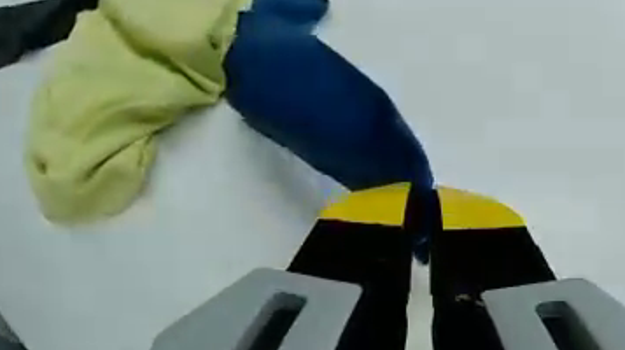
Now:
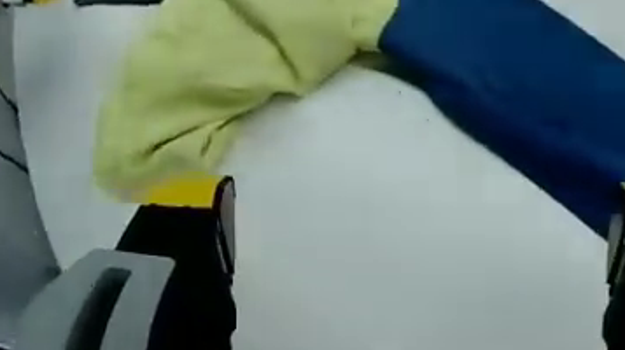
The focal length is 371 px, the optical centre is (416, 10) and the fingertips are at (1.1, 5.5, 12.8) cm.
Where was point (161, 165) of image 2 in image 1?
[105, 181]
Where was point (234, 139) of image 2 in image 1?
[158, 153]
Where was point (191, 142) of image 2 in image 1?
[128, 157]
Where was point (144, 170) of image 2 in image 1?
[89, 188]
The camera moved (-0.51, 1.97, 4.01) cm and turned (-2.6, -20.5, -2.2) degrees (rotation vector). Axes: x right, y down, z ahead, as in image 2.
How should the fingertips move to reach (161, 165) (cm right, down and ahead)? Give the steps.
Same point in image 1: (105, 181)
Lens distortion: too large to triangulate
Depth ≈ 17.6 cm
Right of the camera ≈ -15.8 cm
Down from the camera ≈ 9.7 cm
From the fingertips = (right, down, depth) − fingertips = (-15.8, 9.7, 17.6) − (1.1, 5.5, 12.8) = (-16.9, 4.2, 4.8) cm
Between the fingers? no
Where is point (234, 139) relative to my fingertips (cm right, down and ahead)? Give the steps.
Same point in image 1: (158, 153)
Lens distortion: too large to triangulate
Depth ≈ 20.1 cm
Right of the camera ≈ -11.3 cm
Down from the camera ≈ 8.1 cm
From the fingertips = (right, down, depth) − fingertips = (-11.3, 8.1, 20.1) − (1.1, 5.5, 12.8) = (-12.4, 2.6, 7.3) cm
Between the fingers? no
